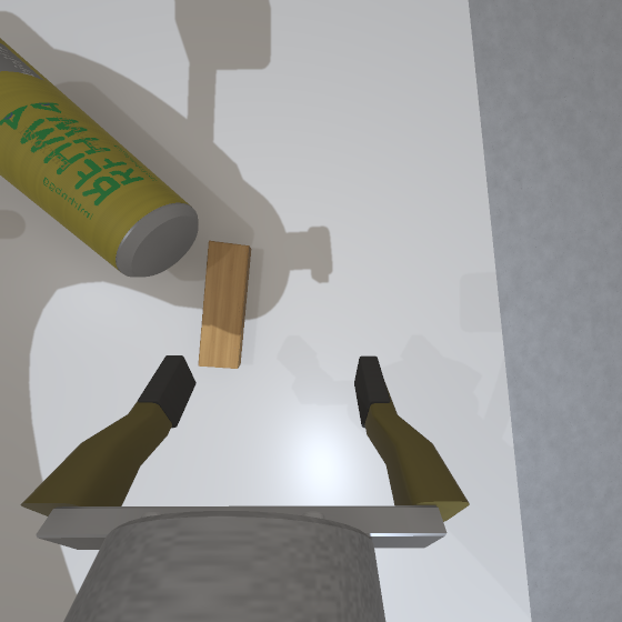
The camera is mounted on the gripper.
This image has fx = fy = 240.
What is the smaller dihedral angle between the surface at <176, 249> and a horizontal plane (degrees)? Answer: 90
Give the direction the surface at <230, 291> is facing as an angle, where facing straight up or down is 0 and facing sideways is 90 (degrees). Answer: 0
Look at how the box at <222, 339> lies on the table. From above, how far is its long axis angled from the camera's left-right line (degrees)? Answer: 84
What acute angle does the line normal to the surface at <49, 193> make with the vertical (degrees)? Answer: 29
